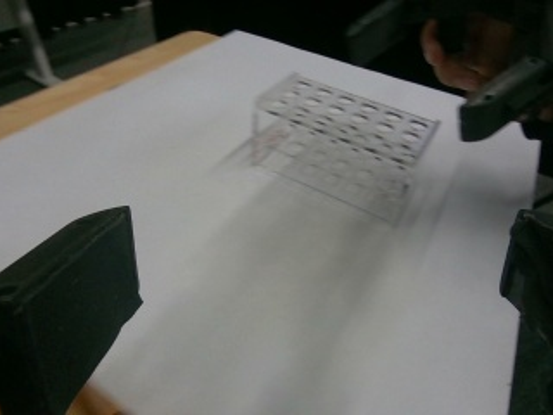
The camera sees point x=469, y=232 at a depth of 33.9 cm.
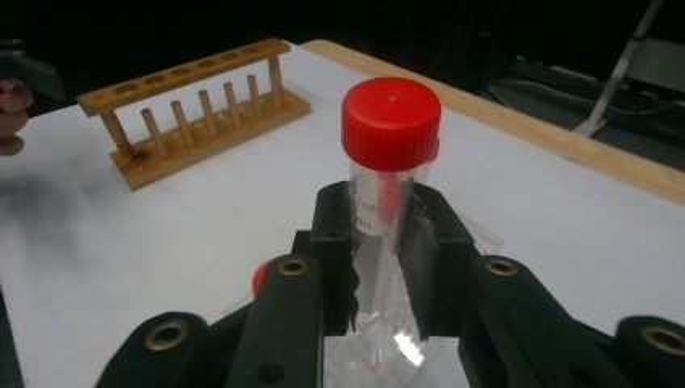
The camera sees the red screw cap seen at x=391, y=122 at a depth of 5.6 cm.
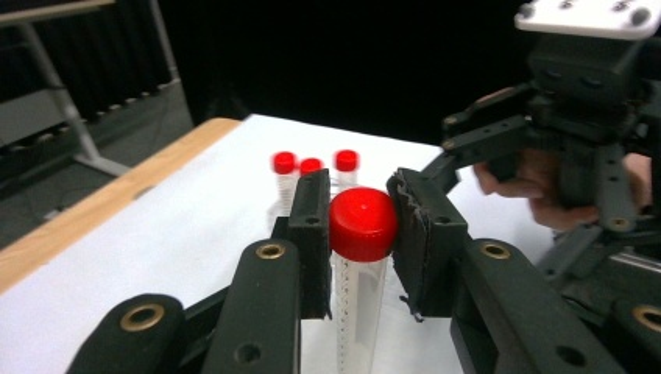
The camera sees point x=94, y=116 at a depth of 204.3 cm.
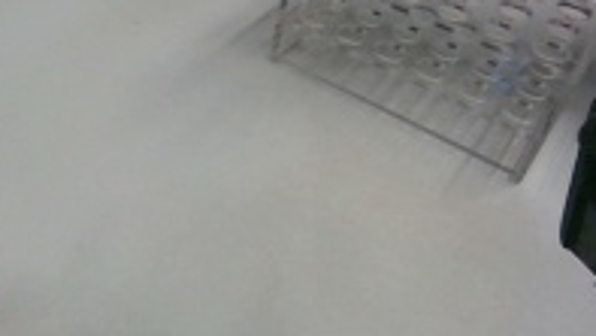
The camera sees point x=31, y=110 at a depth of 33.4 cm.
